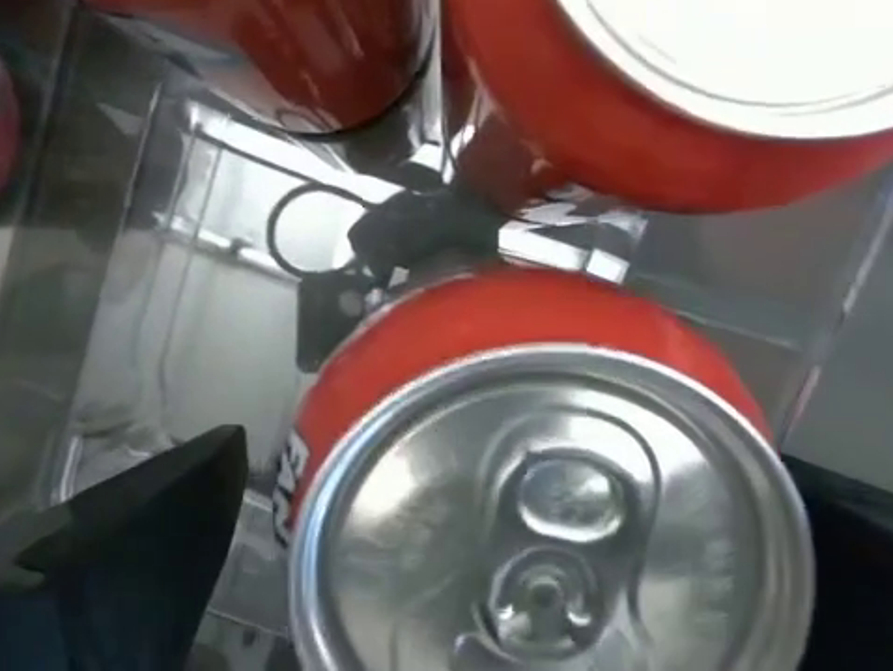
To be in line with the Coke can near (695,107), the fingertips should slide 14mm right.
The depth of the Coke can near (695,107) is 52mm.
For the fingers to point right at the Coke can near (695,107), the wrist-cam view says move up.
